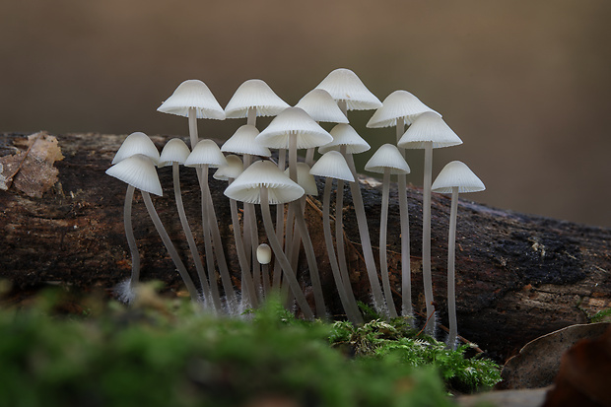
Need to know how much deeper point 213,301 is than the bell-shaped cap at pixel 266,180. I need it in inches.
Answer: 1.0 inches farther.
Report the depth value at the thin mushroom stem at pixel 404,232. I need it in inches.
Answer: 6.1 inches or so.
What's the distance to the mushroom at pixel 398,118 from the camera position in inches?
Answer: Looks like 6.3 inches.
